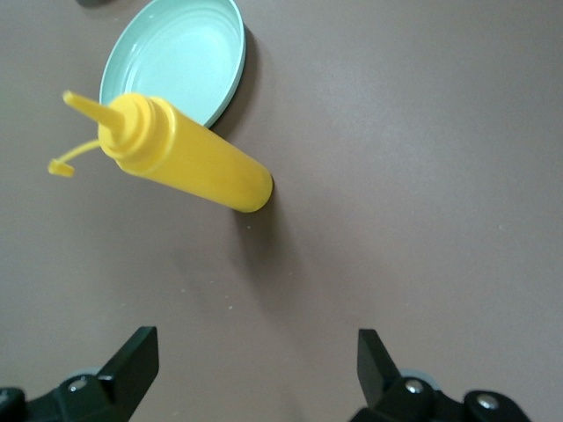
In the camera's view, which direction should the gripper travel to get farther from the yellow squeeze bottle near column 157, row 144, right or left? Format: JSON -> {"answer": "right"}
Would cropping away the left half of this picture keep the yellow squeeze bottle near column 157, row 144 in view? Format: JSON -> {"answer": "no"}
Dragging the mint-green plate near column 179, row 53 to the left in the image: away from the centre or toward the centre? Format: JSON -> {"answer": "away from the centre"}
